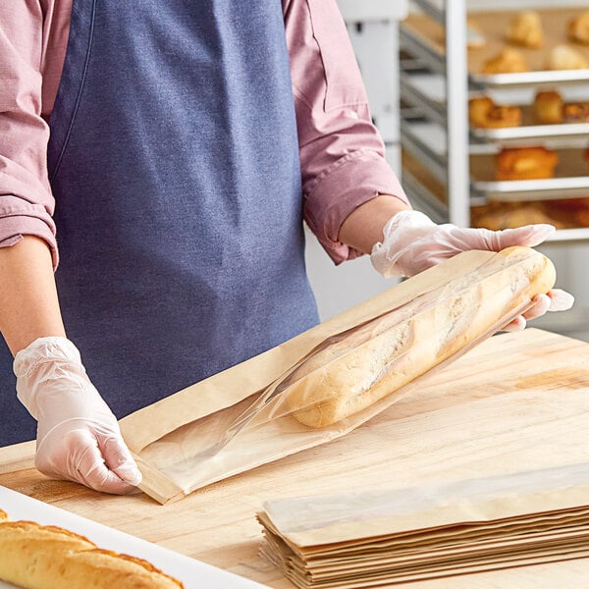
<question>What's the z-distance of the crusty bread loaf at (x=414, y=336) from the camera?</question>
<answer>Around 1.37 m.</answer>
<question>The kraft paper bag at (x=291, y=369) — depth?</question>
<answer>Around 1.38 m.</answer>
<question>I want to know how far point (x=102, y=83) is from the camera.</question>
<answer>Around 1.53 m.</answer>
